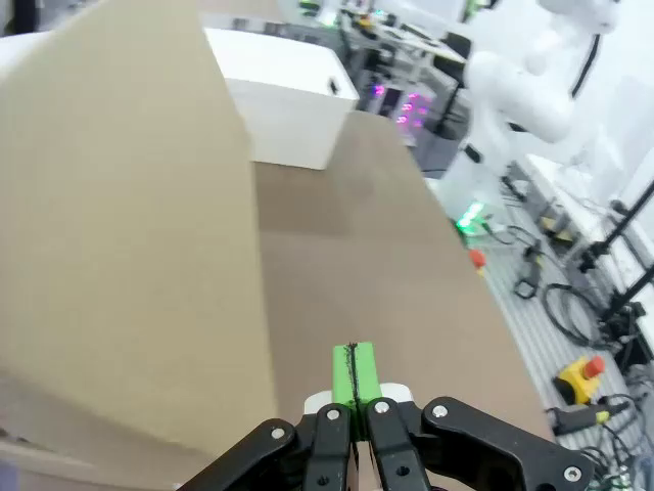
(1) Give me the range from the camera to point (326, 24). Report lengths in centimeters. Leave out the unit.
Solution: 175.3
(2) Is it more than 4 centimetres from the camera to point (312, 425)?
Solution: Yes
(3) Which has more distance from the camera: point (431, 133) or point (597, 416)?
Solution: point (431, 133)
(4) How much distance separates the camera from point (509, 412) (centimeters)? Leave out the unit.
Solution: 40.0
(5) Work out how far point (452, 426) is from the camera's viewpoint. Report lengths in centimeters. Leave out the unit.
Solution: 8.6
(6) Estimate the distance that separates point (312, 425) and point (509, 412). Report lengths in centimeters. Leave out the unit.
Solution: 40.0
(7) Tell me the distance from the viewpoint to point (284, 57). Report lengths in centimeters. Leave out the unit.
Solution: 64.3
